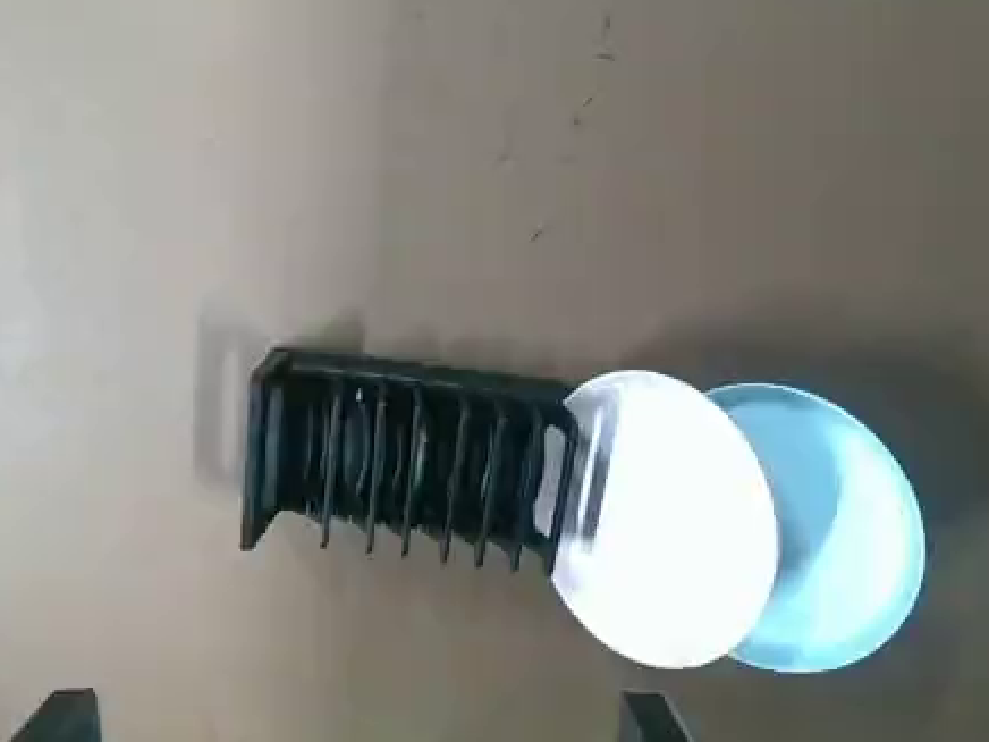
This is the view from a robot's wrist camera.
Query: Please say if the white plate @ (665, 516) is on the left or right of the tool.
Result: To center on the white plate @ (665, 516), the arm must translate right.
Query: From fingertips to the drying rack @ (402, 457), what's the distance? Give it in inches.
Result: The straight-line distance between the gripper tips and the drying rack @ (402, 457) is 17.4 inches.
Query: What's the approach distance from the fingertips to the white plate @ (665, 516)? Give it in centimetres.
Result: Counting only the direction the gripper points, the white plate @ (665, 516) is ahead of the jaw tips by 40.8 centimetres.
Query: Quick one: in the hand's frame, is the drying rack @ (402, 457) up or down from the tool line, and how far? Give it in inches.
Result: The TCP, moving up or down in the gripper's frame to center on the drying rack @ (402, 457), needs to go 1.6 inches down.
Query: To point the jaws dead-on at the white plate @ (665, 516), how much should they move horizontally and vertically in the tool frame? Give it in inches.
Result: To line the gripper up with the white plate @ (665, 516) in its own frame, it should move 6.7 inches right and 2.9 inches down.
